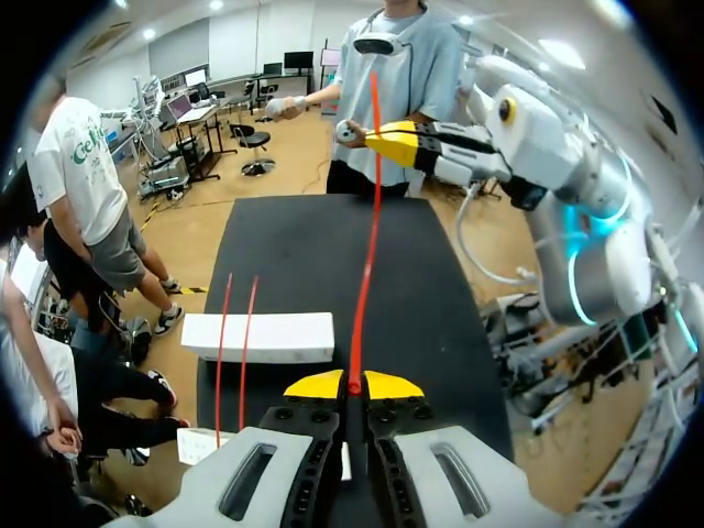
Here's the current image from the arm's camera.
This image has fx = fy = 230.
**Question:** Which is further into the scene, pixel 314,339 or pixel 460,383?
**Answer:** pixel 460,383

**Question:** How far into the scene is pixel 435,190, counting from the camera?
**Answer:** 2301 mm

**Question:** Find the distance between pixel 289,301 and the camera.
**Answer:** 509 mm

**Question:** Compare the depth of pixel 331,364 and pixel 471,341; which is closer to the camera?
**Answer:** pixel 331,364

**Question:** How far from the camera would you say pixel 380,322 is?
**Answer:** 512 mm

